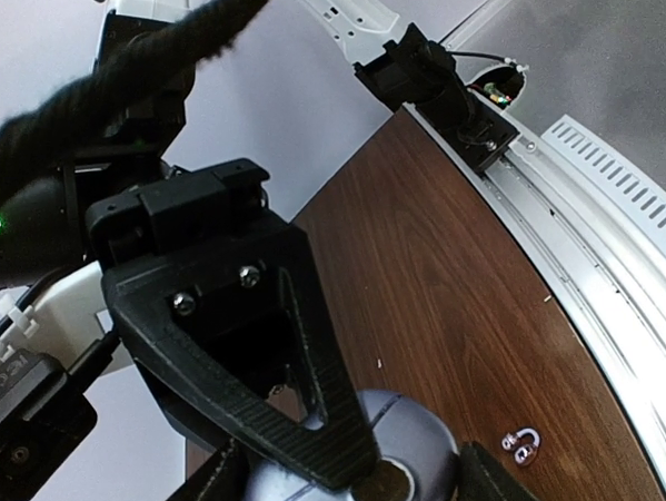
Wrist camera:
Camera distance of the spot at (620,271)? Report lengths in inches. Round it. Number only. 9
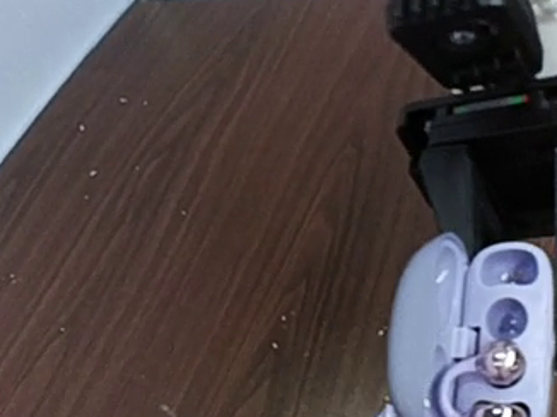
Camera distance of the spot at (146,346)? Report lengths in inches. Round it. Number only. 17
